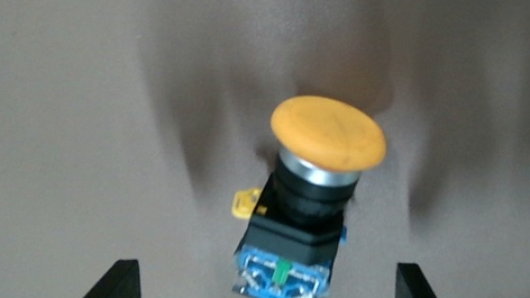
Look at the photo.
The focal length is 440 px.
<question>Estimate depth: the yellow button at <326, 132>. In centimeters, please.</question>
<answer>roughly 13.6 cm</answer>
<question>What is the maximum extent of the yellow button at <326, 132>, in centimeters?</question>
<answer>roughly 3.7 cm</answer>
